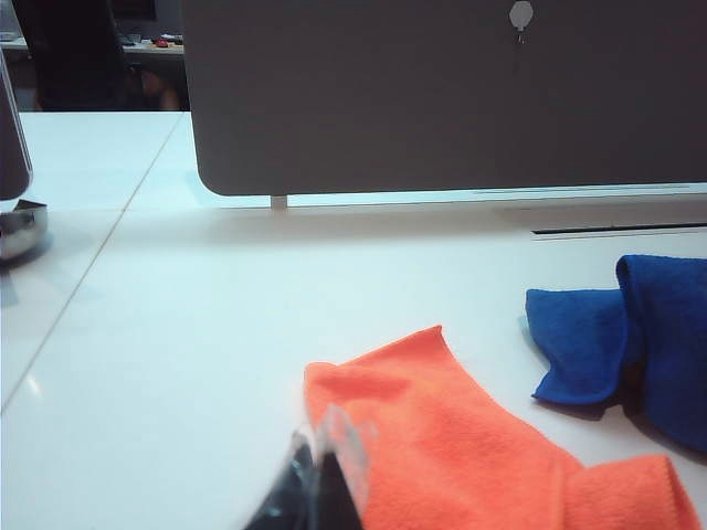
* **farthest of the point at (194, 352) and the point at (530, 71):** The point at (530, 71)
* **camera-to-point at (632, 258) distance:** 32.9 cm
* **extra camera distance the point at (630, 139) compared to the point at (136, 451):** 44.3 cm
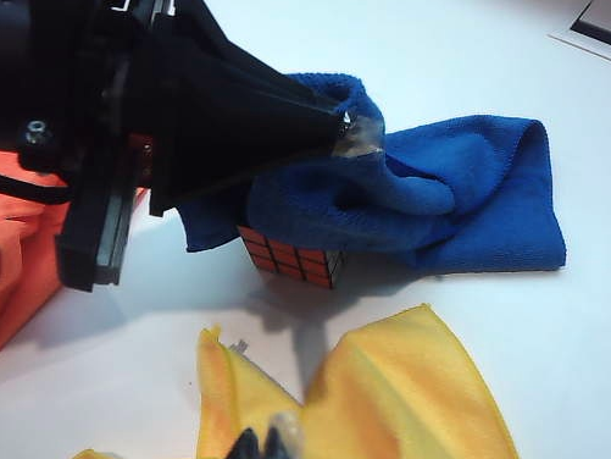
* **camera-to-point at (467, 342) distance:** 33.4 cm
